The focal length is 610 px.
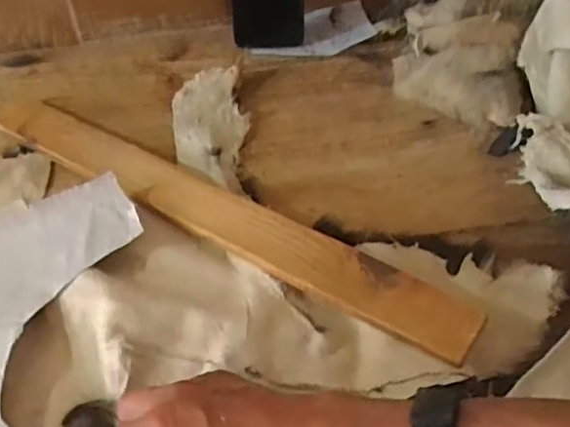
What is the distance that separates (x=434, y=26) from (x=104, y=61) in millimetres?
353

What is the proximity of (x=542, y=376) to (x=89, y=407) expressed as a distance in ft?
0.966

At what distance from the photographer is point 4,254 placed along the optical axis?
45.9 centimetres

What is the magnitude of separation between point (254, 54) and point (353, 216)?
0.814 ft

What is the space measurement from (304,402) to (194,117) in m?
0.327

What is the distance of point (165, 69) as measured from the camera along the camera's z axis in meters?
0.648

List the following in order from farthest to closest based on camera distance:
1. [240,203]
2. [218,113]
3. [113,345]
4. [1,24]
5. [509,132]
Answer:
[1,24] → [218,113] → [509,132] → [240,203] → [113,345]

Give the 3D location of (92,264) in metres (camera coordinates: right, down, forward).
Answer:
(-0.141, 0.038, 0.449)

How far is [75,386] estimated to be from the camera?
408 mm

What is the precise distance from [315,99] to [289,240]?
211mm

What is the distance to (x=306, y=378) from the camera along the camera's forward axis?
0.411 m

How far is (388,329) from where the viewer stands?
403 millimetres

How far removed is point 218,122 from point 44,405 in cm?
29.1

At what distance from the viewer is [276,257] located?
17.82 inches

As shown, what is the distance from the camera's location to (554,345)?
407 millimetres

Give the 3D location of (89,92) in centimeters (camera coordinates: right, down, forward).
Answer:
(-19.9, -12.3, 62.1)

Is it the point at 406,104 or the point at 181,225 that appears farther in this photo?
the point at 406,104

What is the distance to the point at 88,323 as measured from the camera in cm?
42.3

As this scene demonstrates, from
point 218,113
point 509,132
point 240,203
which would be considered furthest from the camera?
point 218,113

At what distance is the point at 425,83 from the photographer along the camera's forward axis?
60.1 centimetres

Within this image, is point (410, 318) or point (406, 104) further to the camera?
point (406, 104)

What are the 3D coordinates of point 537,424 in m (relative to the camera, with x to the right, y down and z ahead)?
(0.115, 0.096, 0.273)

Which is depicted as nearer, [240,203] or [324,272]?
[324,272]
